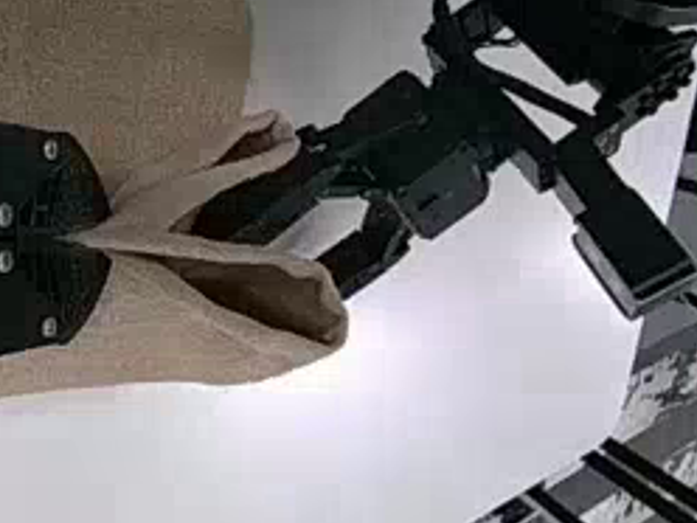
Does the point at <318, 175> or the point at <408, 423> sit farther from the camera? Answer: The point at <408, 423> is the more distant one.
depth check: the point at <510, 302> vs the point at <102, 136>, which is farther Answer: The point at <510, 302> is further away.
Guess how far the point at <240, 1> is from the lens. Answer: The camera is 32.7cm from the point at <240, 1>.
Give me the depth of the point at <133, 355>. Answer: Close to 31.4cm.
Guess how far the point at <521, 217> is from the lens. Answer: 53.6cm or so.
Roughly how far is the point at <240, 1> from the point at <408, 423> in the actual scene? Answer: Around 38.0cm.
